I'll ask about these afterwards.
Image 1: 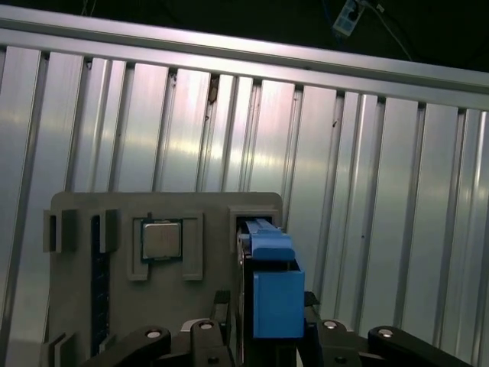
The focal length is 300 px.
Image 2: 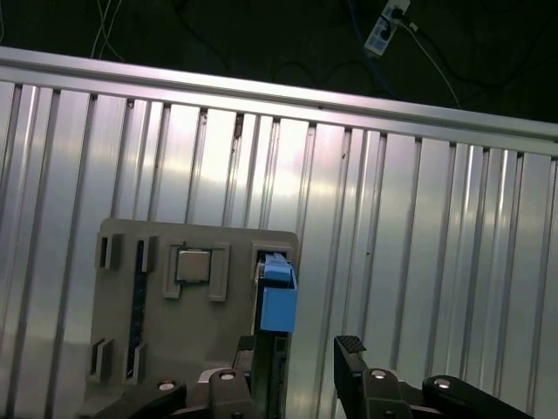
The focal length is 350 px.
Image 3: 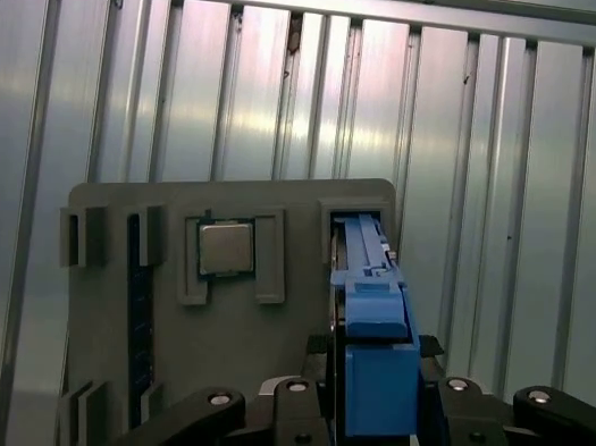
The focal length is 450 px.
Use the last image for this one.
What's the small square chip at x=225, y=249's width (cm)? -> 3.3 centimetres
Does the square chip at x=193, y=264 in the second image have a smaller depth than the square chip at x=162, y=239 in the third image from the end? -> no
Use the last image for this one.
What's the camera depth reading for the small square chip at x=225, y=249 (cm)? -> 27.7 centimetres
